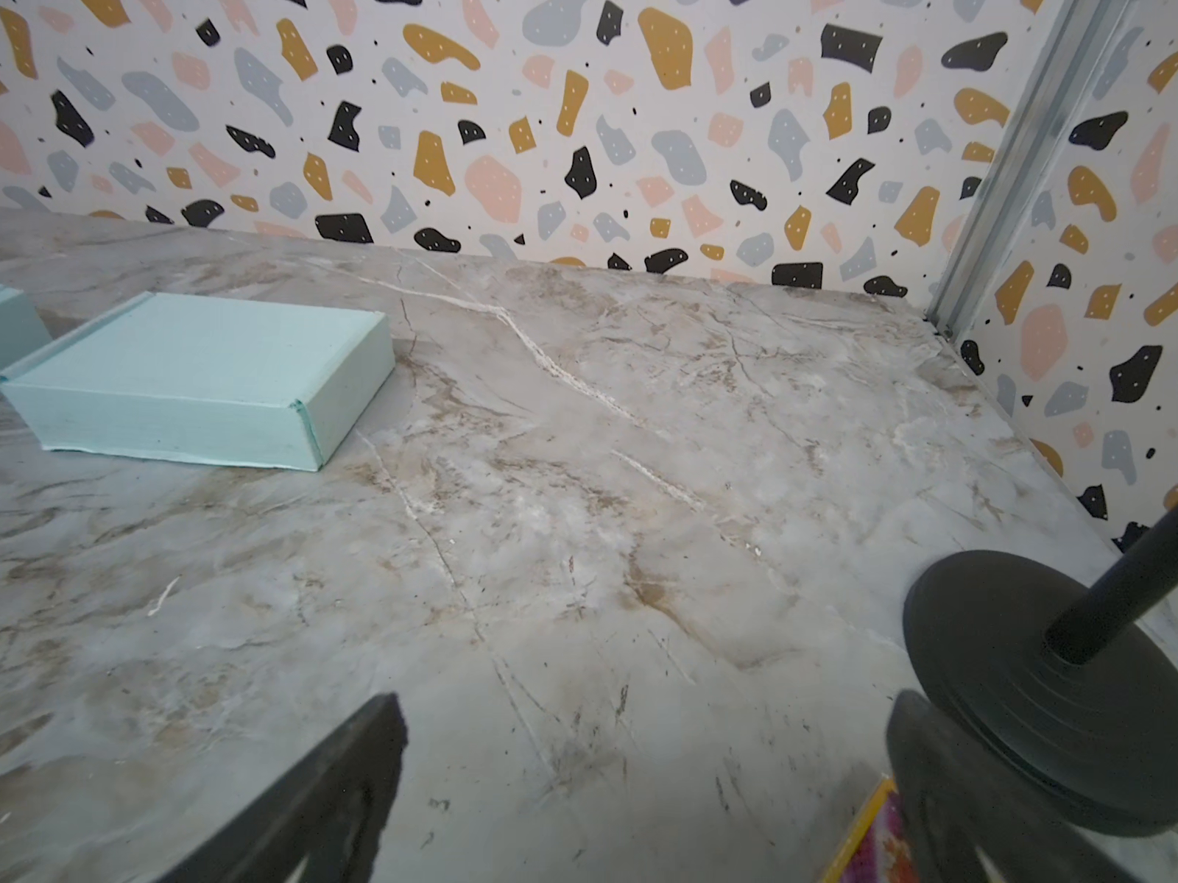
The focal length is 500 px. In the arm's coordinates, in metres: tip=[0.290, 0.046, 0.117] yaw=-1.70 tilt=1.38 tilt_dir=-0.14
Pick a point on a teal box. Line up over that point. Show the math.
Teal box: at (188, 378)
Spot straight below the gripper: below the picture
Gap right in the picture ~ -0.242 m
Gap up in the picture ~ 0.190 m
Picture right, in the arm's axes = (cos(yaw), sin(yaw)) = (cos(-1.70), sin(-1.70)) = (-0.129, -0.992)
Picture up, in the arm's axes = (-sin(yaw), cos(yaw)) = (0.992, -0.129)
Move = gap right * picture right + gap up * picture up = -0.242 * (-0.129, -0.992) + 0.190 * (0.992, -0.129) = (0.220, 0.216) m
Goal = tip + move = (0.290, 0.046) + (0.220, 0.216) = (0.510, 0.262) m
Length of the move = sqrt(0.220**2 + 0.216**2) = 0.308 m
Lined up already (within 0.02 m)? 0.308 >= 0.02, so no
